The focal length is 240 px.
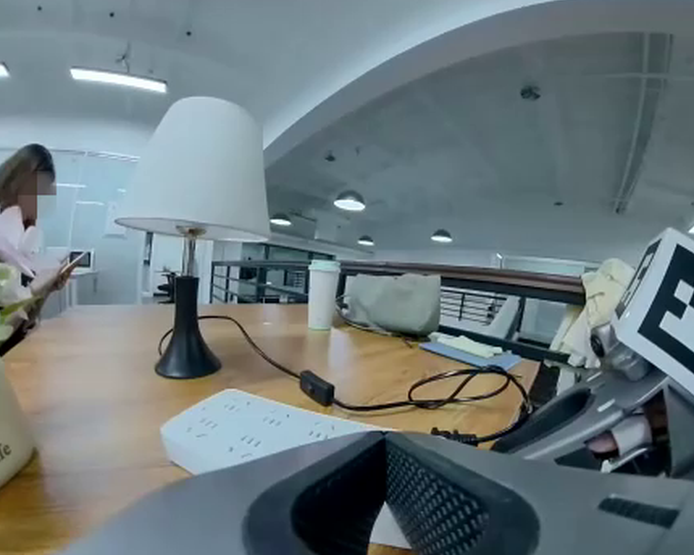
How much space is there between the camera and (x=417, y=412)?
255 mm

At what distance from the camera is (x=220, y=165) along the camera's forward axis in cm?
26.7

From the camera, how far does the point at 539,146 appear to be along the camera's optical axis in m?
2.48

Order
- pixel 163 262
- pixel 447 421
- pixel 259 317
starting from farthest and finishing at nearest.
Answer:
pixel 163 262, pixel 259 317, pixel 447 421

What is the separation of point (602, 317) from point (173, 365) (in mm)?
834

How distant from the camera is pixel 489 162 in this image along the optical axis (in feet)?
10.53

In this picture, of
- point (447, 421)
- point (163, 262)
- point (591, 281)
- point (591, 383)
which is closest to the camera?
point (591, 383)

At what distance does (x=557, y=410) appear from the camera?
124 millimetres

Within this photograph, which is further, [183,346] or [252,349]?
[252,349]

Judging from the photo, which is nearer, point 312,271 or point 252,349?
point 252,349

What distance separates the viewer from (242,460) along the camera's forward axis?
13.0cm

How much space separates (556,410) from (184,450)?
0.28m

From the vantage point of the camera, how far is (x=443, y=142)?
3.15 meters

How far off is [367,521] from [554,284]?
0.74 metres

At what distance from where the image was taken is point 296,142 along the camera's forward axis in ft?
7.38

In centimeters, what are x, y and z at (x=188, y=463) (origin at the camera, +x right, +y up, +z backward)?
(-12.3, -13.0, -13.6)

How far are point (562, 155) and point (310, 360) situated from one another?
13.154ft

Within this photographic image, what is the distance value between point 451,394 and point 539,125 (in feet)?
11.32

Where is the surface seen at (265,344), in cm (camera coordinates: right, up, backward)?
(-16.9, -13.3, -48.3)

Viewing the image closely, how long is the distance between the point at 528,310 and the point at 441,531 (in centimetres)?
638.0

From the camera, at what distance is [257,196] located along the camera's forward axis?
31.9 cm

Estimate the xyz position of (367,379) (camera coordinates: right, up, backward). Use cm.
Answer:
(2.8, -15.6, -34.9)

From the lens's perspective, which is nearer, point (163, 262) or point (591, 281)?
point (591, 281)
